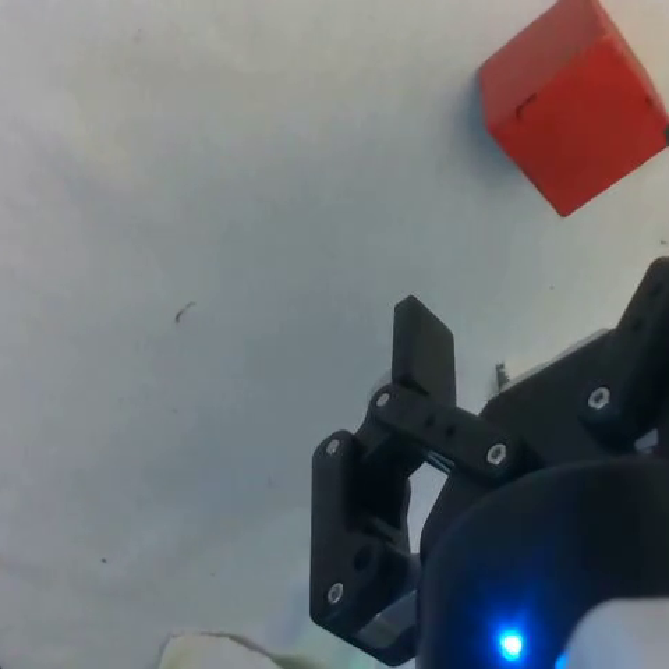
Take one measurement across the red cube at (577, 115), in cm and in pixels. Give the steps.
Actual span ≈ 6.7 cm
Opposite edges: (519, 32), (621, 177)
Apparent span = √((621 - 519)² + (177 - 32)²) = 177 px
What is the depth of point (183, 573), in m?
0.545
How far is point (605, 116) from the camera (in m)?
0.289
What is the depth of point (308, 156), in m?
0.352
